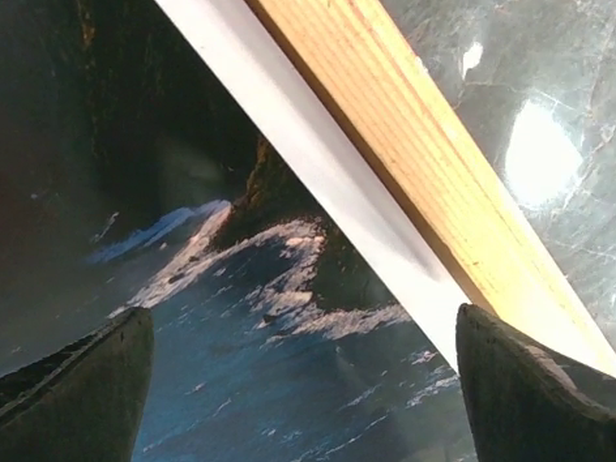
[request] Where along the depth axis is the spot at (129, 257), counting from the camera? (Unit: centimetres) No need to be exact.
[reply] 16 cm
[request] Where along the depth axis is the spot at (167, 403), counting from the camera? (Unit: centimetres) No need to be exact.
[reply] 18 cm
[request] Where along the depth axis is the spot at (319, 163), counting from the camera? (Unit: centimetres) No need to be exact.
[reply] 14 cm
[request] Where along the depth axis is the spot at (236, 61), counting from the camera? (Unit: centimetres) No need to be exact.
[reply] 13 cm
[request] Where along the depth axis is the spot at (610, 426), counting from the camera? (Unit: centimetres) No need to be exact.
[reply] 7 cm
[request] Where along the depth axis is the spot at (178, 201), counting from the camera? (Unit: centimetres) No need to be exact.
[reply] 15 cm
